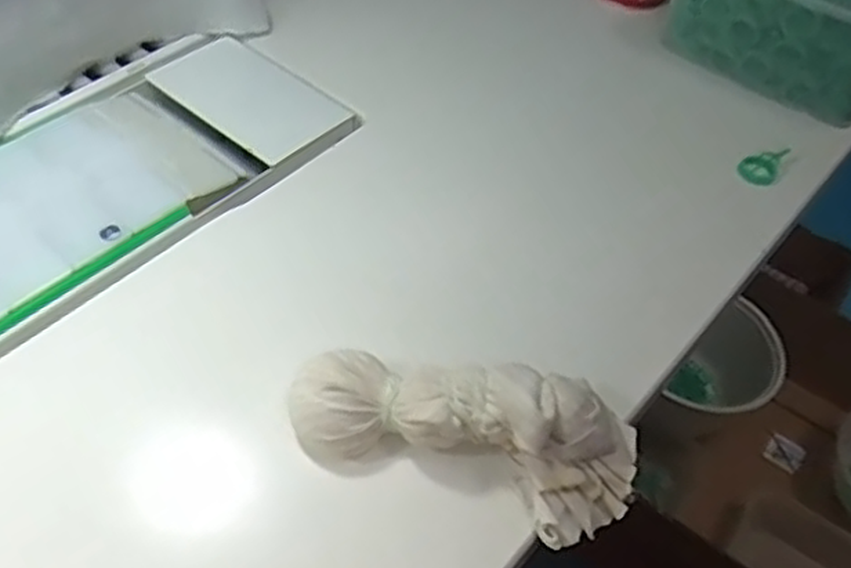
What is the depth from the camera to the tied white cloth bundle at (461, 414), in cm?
36.5
